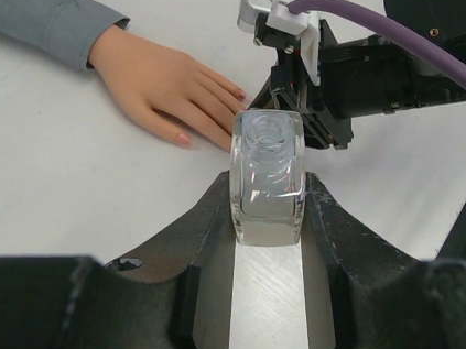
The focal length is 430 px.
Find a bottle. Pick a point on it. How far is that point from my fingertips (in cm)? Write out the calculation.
Where the fingertips would meet: pixel (269, 182), depth ≈ 14.9 cm
Bottle: pixel (268, 177), depth ≈ 12.2 cm
Ahead = object depth - fingertip depth = 12.2 - 14.9 = -2.7 cm
Right of the fingertips ≈ 0.0 cm
Down from the fingertips ≈ -0.4 cm
Distance = sqrt(ahead^2 + right^2 + down^2) = sqrt((-2.7)^2 + 0.0^2 + (-0.4)^2) = 2.7 cm
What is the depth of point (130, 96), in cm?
40.7
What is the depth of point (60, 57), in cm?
41.7
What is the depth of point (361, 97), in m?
0.302
